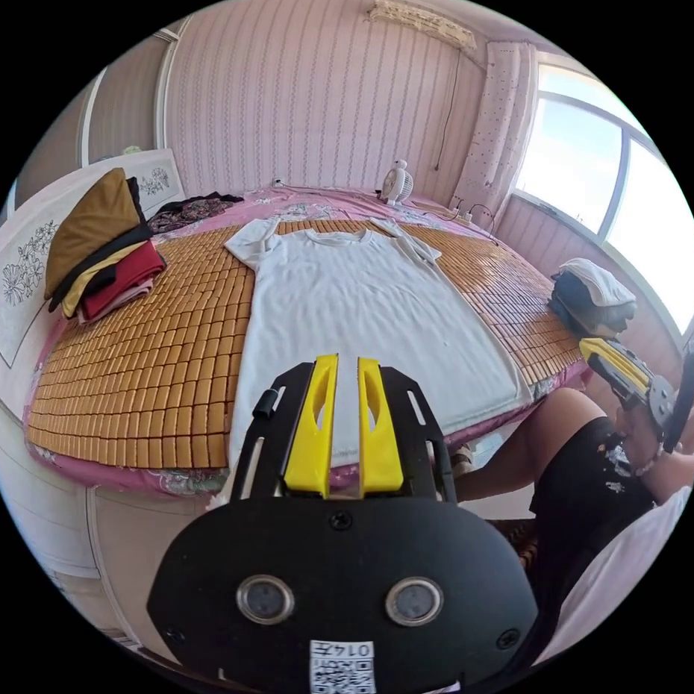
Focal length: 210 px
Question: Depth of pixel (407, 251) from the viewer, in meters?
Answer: 0.711 m

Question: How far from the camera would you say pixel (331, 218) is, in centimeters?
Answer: 94.8 cm

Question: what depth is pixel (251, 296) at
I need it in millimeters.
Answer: 452 mm

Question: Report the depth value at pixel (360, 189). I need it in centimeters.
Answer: 172.5 cm

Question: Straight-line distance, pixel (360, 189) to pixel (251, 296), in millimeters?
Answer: 1935 mm

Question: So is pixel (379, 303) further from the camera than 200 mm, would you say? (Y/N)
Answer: Y

